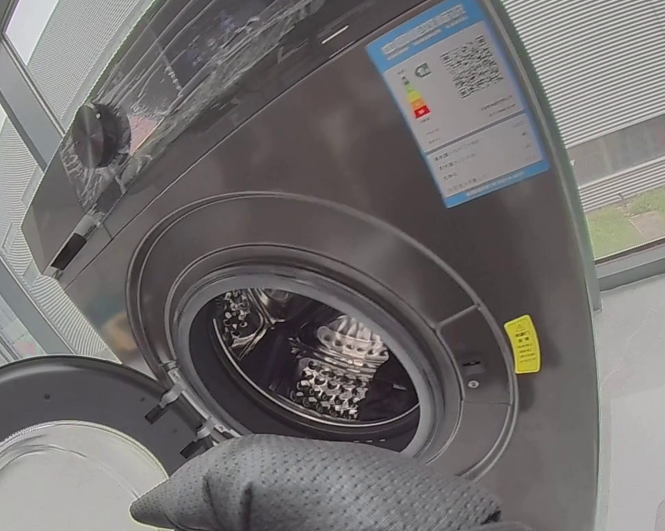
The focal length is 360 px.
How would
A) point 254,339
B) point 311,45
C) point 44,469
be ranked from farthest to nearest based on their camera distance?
point 254,339 → point 44,469 → point 311,45

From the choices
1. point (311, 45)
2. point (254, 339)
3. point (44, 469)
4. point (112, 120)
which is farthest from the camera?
point (254, 339)

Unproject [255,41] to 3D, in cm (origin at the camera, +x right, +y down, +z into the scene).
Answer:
(-4.3, -14.0, 19.9)

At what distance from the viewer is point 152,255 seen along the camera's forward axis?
336 millimetres

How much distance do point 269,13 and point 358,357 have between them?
24.03 inches

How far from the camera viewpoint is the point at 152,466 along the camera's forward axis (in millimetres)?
397

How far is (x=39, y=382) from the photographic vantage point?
0.330 m

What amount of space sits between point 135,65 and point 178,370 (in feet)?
1.217

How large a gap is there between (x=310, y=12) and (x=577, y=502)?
20.21 inches

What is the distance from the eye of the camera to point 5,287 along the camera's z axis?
191.8 cm

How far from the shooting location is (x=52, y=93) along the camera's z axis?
119.6 cm

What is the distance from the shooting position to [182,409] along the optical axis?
44.3 cm

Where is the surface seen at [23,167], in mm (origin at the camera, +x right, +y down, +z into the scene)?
(-1557, -571, 1403)

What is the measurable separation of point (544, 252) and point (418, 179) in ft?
0.306

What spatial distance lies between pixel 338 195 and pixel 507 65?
0.425ft

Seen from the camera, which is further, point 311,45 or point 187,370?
point 187,370

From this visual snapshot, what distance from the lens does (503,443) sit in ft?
1.006

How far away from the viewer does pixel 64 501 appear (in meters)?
0.322

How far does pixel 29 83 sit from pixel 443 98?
5.944ft

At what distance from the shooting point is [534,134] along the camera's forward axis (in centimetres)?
18.9

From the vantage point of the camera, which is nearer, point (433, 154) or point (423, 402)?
point (433, 154)

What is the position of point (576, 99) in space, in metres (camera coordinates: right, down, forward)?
(0.604, -0.416, 0.770)

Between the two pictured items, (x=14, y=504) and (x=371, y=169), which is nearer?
(x=371, y=169)
